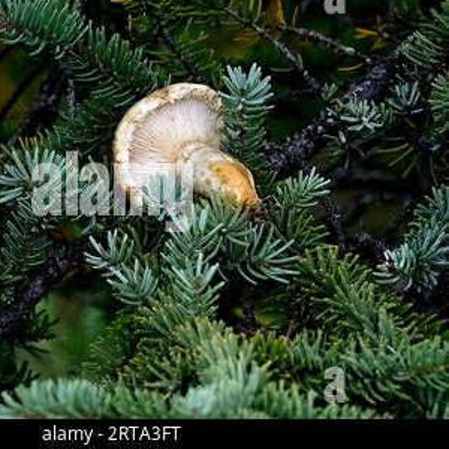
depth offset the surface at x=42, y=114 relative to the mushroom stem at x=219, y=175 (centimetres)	21
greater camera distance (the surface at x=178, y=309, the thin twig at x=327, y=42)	thin twig at x=327, y=42
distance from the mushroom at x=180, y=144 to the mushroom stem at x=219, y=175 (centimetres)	5
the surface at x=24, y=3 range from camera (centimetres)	96
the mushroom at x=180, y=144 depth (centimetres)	96
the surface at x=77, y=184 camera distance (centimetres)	94
